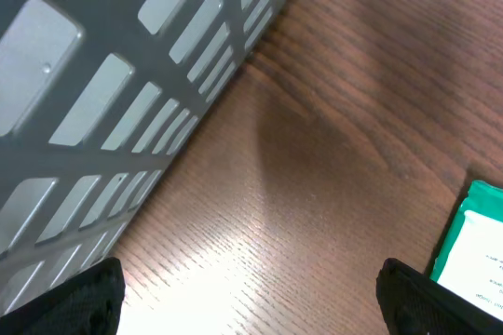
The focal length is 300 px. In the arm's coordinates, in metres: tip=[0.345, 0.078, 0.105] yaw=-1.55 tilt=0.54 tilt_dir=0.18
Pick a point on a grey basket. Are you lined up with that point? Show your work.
Grey basket: at (74, 87)
Going straight down, the gripper lands at: (263, 229)
Gap right in the image ≈ -0.044 m
Gap up in the image ≈ 0.053 m
Image right, in the arm's axes = (cos(yaw), sin(yaw)) = (cos(-1.55), sin(-1.55)) = (0.021, -1.000)
Image up, in the arm's axes = (-sin(yaw), cos(yaw)) = (1.000, 0.021)
Move = gap right × image right + gap up × image up = -0.044 × (0.021, -1.000) + 0.053 × (1.000, 0.021) = (0.052, 0.045) m
New position = tip + move = (0.345, 0.078) + (0.052, 0.045) = (0.397, 0.123) m
Length of the move = √(0.052² + 0.045²) = 0.069 m
Lined up (within 0.02 m)? 0.069 ≥ 0.02, so no
